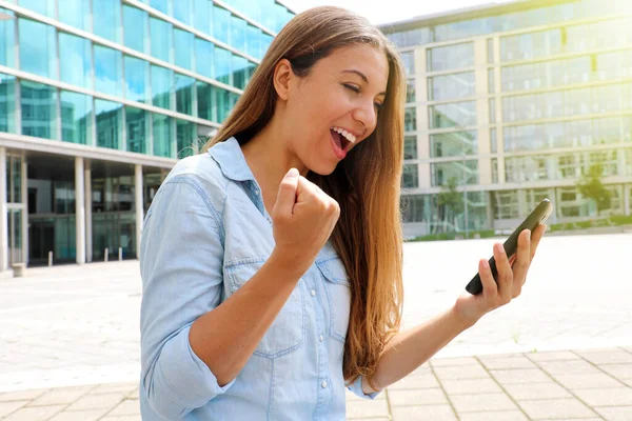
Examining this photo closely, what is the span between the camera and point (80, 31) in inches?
1001

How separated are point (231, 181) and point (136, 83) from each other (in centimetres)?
2922

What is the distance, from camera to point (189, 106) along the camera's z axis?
1261 inches

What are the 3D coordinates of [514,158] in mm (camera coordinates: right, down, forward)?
(18522, -4864, 54469)

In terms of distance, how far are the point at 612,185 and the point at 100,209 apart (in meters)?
43.6

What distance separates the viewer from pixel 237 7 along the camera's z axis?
116 ft

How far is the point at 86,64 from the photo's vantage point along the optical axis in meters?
25.9

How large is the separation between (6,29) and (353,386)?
80.2 ft

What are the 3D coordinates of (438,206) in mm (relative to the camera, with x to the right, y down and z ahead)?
(12130, -364, 57719)

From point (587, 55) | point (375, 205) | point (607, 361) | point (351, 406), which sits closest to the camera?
point (375, 205)

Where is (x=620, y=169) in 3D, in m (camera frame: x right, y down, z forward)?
(27.24, -3.62, 52.16)

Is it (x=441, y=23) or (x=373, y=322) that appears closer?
(x=373, y=322)

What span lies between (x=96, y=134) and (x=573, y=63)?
44.2 metres

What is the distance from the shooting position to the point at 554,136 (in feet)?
174

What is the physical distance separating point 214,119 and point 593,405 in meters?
31.9

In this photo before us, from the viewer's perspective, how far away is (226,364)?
1.15 metres

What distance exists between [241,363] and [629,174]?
58.3m

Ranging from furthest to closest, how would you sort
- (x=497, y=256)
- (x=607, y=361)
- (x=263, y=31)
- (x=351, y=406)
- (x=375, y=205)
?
1. (x=263, y=31)
2. (x=607, y=361)
3. (x=351, y=406)
4. (x=375, y=205)
5. (x=497, y=256)

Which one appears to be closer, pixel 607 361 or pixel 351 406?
pixel 351 406

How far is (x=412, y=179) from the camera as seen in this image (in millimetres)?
59094

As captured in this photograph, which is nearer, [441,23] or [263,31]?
[263,31]

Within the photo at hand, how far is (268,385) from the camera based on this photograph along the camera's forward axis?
4.49ft

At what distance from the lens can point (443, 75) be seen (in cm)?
5750
